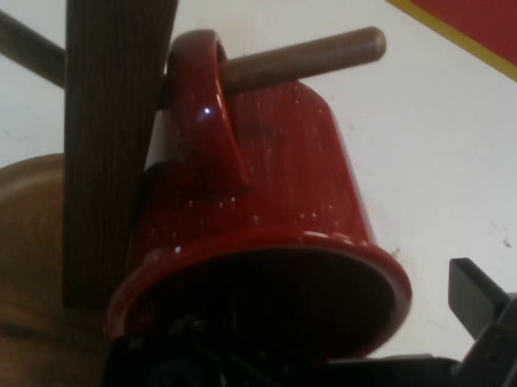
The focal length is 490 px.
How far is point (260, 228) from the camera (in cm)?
13.0
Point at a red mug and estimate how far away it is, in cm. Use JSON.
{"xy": [254, 242], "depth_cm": 12.8}
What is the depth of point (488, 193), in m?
0.38
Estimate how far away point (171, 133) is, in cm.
14.3
